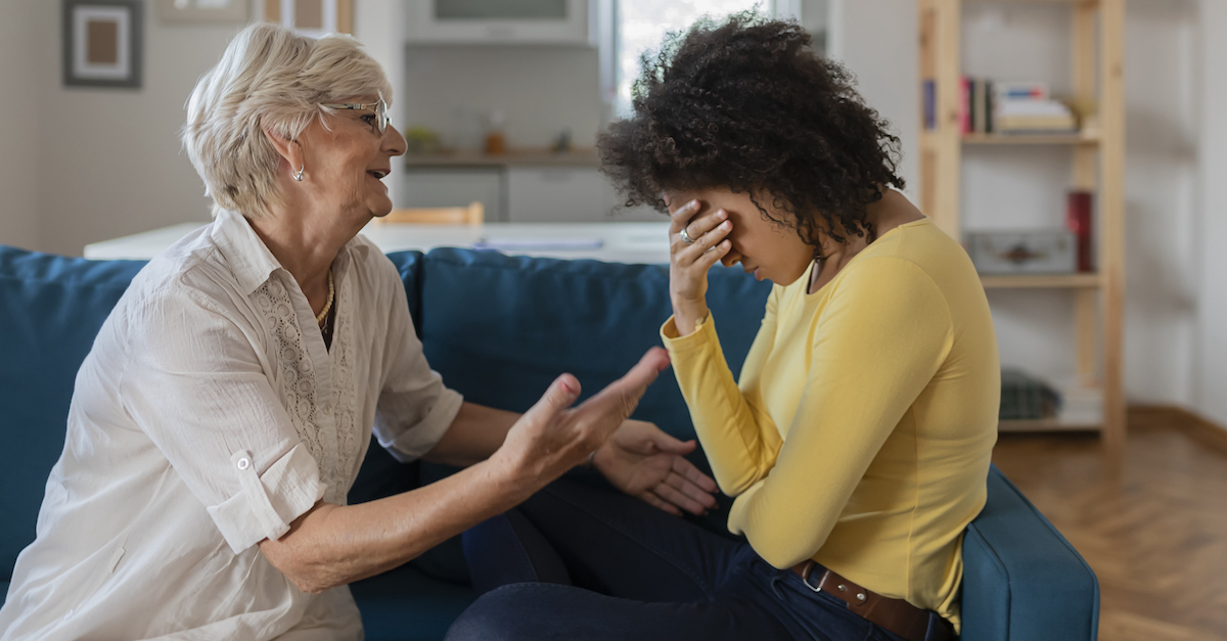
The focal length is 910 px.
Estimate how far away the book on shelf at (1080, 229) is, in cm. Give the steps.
Edge pixels: (1079, 189), (1079, 271)
Real size ≈ 36.2 cm
Size in pixels = 271 − 189 = 82 px
Distance from the camera = focal length × real size / size in pixels = 910 × 36.2 / 82 = 401.7 cm
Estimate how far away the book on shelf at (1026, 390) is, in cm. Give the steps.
Edge pixels: (1000, 396), (1060, 396)
Real size ≈ 25.9 cm
Size in pixels = 1060 − 1000 = 60 px
Distance from the camera = focal length × real size / size in pixels = 910 × 25.9 / 60 = 392.8 cm
